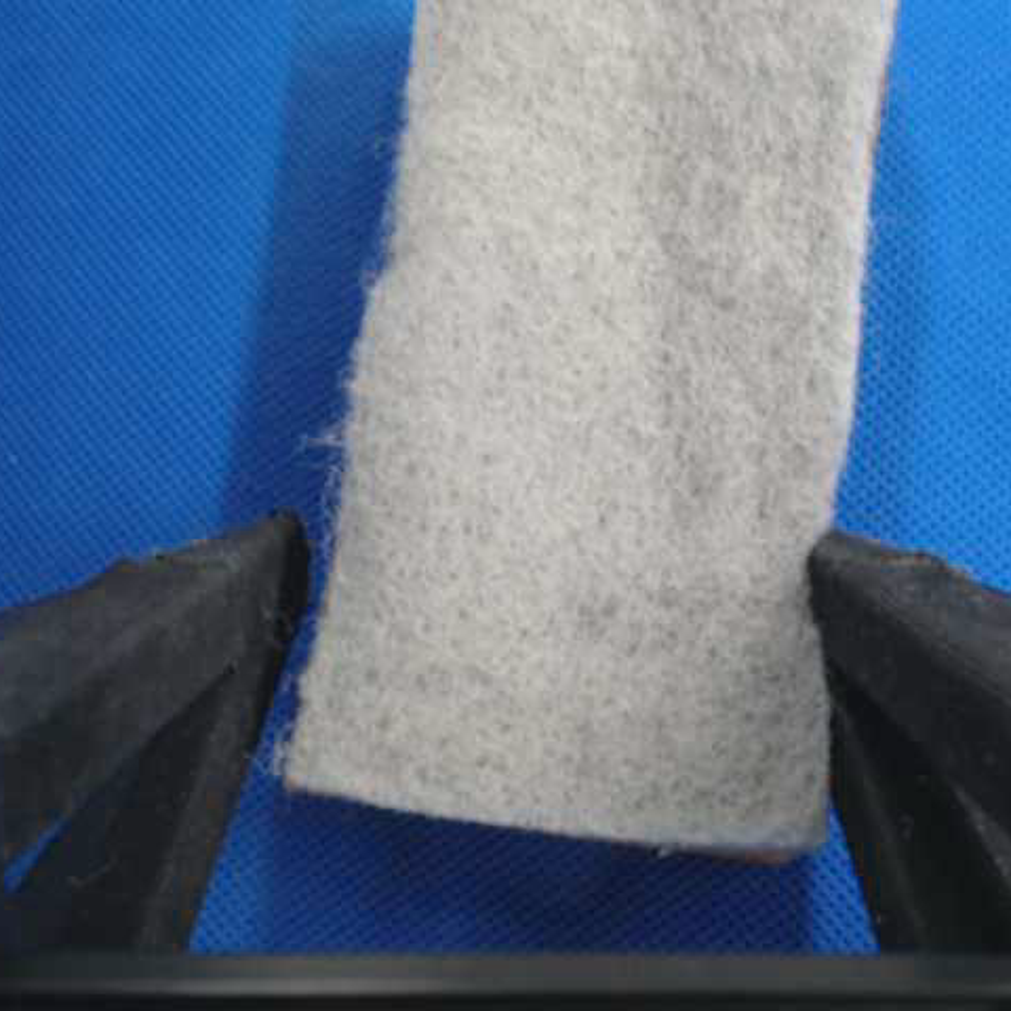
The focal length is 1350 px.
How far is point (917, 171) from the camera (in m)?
0.159
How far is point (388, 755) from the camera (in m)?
0.120
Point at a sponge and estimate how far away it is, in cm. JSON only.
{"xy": [607, 373], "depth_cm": 12.3}
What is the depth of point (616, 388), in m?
0.123
